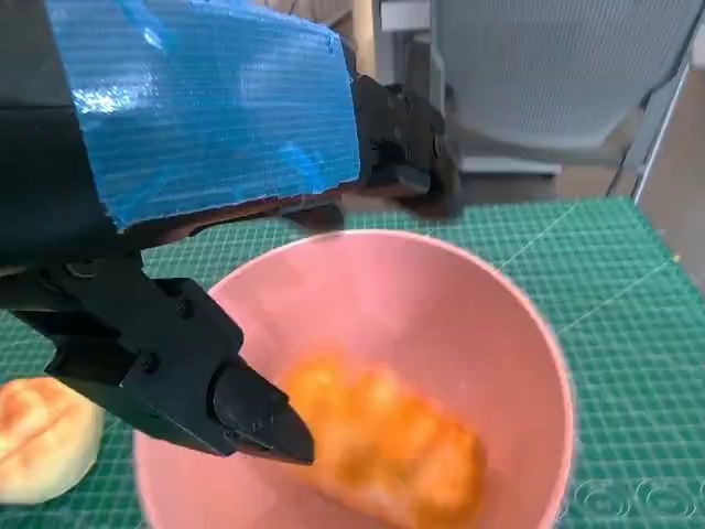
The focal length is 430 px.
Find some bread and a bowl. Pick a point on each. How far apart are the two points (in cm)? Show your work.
Bread: at (386, 453), depth ≈ 21.1 cm
Bowl: at (518, 343), depth ≈ 22.1 cm
Difference across the image ≈ 8.6 cm
Depth difference = 22.1 - 21.1 = 1.0 cm
Distance = √(difference across the image² + depth difference²) = √(8.6² + 1.0²) = 8.7 cm
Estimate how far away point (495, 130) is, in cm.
96.3
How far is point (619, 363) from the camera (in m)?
0.291
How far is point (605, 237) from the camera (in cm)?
37.1
